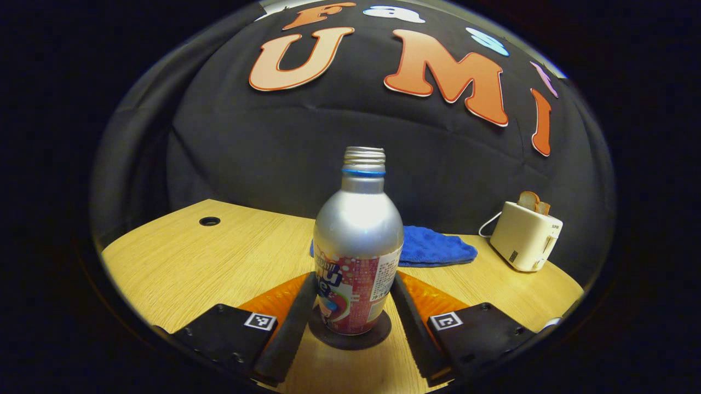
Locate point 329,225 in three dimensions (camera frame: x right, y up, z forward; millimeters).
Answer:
(-12, -17, 99)

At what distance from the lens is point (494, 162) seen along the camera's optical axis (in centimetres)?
38.0

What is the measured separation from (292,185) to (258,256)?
0.222m

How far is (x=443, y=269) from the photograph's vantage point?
0.271 m

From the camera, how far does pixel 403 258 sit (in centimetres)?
25.9

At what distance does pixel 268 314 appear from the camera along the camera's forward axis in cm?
7.2

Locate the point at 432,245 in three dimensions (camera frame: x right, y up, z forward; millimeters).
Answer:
(164, -105, 312)

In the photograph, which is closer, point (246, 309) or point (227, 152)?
point (246, 309)

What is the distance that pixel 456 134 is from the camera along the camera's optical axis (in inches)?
13.81

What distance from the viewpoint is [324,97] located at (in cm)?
33.6

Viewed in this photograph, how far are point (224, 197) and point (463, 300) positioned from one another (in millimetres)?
641

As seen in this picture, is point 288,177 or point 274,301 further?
point 288,177

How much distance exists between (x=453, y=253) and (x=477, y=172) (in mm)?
279

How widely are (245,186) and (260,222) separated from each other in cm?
13.8

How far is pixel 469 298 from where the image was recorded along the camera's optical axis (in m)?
0.184

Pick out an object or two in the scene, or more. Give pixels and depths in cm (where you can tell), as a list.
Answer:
- dark round coaster [350, 342]
- folded blue cloth [438, 246]: 30.7 cm
- silver water bottle [356, 235]

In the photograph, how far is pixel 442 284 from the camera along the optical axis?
0.737 feet

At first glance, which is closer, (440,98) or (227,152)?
(440,98)
